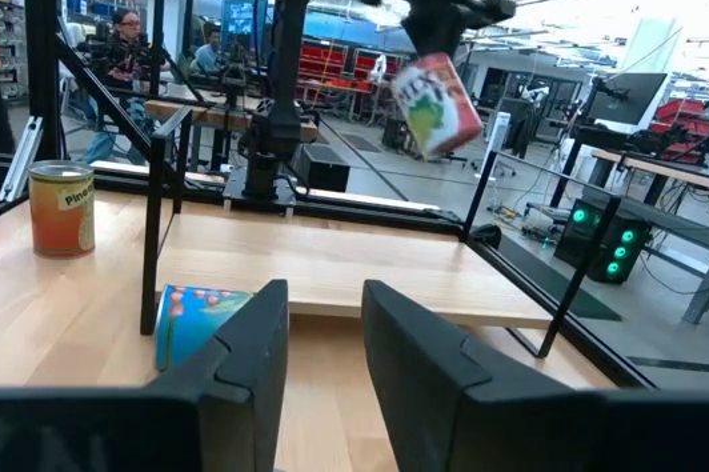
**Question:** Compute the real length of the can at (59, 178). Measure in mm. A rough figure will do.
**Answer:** 110 mm.

